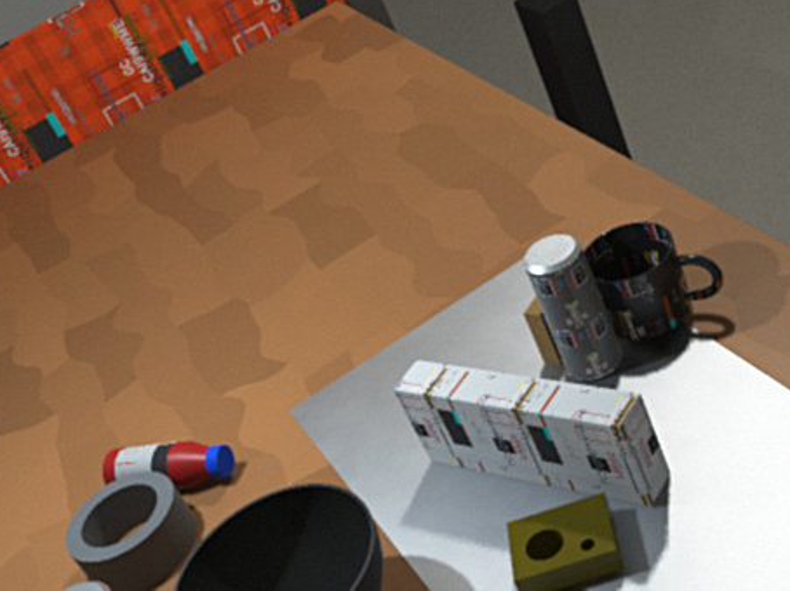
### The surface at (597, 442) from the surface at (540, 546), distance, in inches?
3.9

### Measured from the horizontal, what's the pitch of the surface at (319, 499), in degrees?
81

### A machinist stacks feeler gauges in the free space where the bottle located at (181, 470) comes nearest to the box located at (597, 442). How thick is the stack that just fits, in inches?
8.3

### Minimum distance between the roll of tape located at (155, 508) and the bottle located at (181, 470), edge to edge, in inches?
0.4

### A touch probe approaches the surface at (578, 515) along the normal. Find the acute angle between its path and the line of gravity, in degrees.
0

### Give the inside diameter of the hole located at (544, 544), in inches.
1.3

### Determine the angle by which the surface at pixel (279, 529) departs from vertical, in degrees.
21

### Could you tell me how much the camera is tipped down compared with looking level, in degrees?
32

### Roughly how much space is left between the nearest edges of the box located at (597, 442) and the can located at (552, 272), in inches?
3.3

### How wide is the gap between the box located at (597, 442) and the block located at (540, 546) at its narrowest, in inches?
0.4

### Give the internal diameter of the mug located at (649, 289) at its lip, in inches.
3.4

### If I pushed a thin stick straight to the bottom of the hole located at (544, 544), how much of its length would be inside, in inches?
0.8

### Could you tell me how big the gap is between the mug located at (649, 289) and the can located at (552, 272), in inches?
0.3

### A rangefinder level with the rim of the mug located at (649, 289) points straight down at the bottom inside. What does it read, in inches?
2.5

